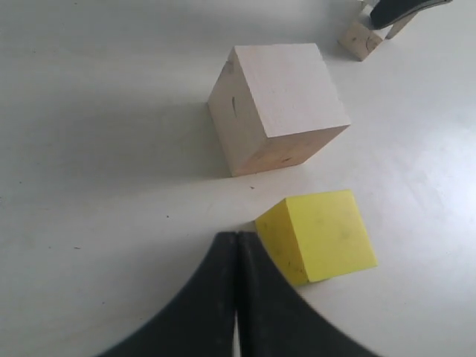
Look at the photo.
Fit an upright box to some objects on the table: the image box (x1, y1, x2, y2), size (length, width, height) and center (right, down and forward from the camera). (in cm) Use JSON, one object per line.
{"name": "wooden cube", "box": [208, 44, 350, 176], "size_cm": [8.1, 7.9, 8.1], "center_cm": [2.9, -5.5, 31.7]}

